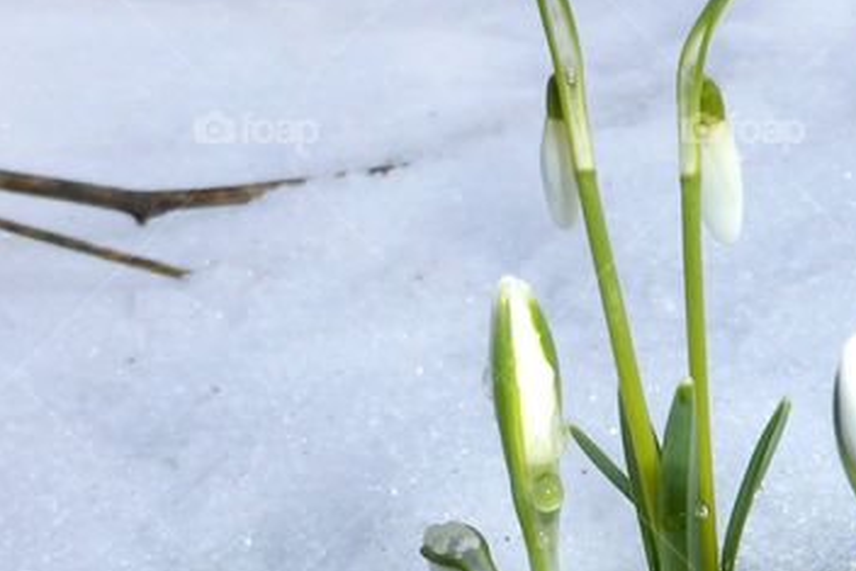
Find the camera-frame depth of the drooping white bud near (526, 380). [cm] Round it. 22 centimetres
